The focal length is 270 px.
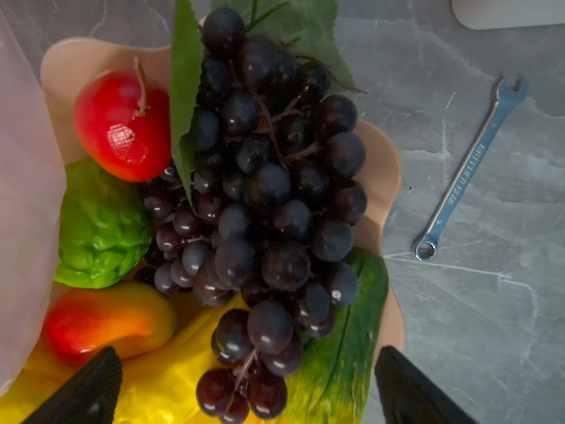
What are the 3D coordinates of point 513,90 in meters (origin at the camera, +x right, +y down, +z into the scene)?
(0.151, -0.076, 0.199)

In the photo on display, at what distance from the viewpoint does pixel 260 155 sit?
11.9cm

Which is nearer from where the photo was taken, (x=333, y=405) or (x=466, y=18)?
(x=333, y=405)

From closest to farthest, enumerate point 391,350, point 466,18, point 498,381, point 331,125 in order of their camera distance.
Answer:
point 391,350 < point 331,125 < point 466,18 < point 498,381

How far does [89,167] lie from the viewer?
5.76 inches

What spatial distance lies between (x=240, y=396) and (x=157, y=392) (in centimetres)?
4.1

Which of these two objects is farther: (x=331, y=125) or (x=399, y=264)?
(x=399, y=264)

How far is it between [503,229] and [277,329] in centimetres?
19.7

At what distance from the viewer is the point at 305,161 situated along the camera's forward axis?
4.83 inches

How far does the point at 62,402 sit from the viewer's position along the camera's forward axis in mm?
65

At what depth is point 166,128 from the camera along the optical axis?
115mm

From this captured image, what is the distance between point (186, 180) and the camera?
109 millimetres

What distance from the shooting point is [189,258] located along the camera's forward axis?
5.55 inches

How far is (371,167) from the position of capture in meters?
0.146

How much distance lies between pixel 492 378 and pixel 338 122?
0.241 metres

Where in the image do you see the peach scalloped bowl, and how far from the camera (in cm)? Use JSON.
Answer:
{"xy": [68, 63], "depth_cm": 13.2}

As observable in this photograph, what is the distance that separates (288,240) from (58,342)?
0.485ft

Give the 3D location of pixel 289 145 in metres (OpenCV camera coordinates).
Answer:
(0.002, -0.029, 0.128)
